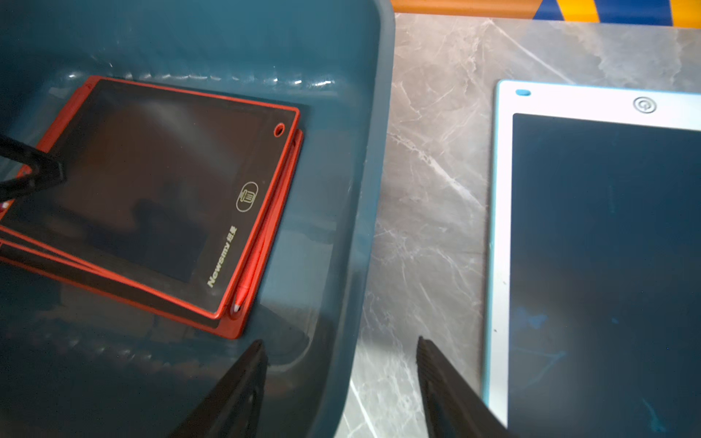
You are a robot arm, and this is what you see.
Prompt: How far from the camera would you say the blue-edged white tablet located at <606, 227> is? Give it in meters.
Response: 0.152

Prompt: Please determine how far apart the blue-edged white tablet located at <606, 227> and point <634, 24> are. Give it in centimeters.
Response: 17.9

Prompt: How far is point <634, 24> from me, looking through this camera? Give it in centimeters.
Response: 20.3

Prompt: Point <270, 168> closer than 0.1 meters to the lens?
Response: no

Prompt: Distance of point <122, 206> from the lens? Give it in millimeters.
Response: 188

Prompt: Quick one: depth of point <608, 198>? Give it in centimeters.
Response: 15.7

